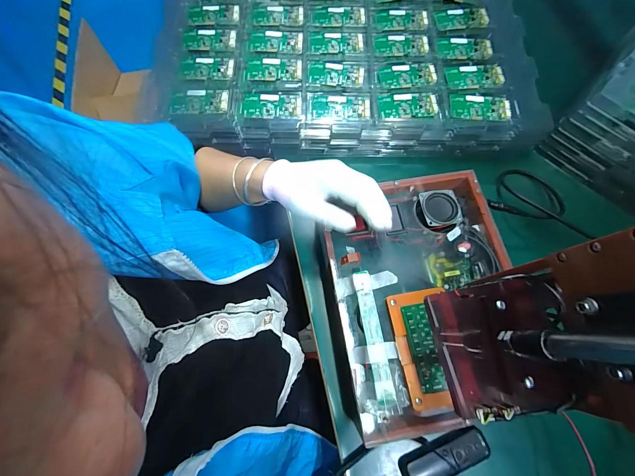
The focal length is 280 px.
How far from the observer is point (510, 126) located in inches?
17.52

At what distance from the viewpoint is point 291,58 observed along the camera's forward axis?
48.6 cm

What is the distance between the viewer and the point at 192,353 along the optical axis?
23.2cm

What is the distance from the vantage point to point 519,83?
467 mm

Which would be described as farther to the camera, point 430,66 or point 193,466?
point 430,66

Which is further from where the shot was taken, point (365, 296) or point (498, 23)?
point (498, 23)

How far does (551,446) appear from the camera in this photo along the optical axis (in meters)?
0.37

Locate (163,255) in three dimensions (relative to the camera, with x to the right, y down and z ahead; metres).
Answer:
(-0.118, 0.014, 0.211)

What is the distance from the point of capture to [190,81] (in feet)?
1.55

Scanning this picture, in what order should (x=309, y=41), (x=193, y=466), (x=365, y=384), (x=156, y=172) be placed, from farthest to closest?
(x=309, y=41)
(x=365, y=384)
(x=156, y=172)
(x=193, y=466)

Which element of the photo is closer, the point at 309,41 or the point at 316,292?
the point at 316,292

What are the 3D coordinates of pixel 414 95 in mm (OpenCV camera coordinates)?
(165, -242, 469)

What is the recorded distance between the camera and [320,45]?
0.50m

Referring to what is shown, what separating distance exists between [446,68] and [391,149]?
0.570 feet

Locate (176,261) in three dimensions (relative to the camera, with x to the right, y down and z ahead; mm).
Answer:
(-112, 18, 219)

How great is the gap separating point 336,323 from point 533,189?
1.391 feet

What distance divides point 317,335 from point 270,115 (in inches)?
14.16

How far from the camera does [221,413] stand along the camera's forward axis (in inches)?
8.75

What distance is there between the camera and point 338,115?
0.46m

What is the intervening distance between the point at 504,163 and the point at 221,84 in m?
0.57

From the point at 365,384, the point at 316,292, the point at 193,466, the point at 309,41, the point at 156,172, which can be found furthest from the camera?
the point at 309,41

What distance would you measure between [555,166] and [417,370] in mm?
484

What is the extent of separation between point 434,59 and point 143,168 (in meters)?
0.51
